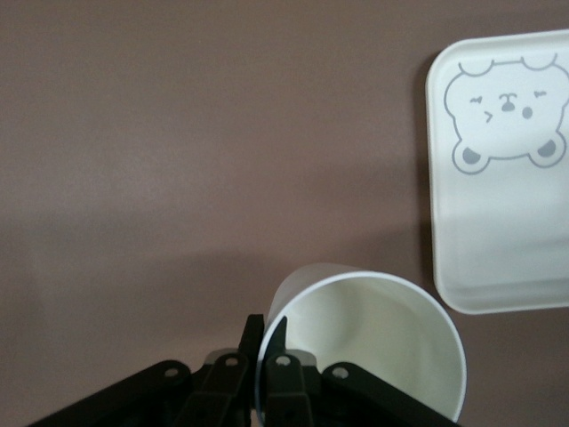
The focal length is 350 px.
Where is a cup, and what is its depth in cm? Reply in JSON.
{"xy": [370, 319], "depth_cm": 19.5}
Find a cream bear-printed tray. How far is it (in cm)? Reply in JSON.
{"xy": [499, 89], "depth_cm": 27.7}
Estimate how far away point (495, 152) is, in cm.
28.3
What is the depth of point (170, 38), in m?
0.28
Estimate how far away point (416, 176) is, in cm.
28.8
